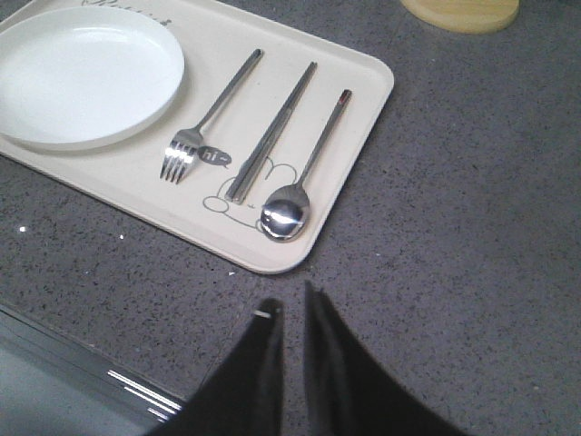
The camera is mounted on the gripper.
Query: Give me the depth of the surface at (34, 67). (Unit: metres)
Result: 0.428 meters
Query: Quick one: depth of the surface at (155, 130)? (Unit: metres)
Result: 0.399 meters
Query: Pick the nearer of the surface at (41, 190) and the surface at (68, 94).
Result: the surface at (41, 190)
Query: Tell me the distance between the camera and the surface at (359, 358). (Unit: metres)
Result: 0.082 meters
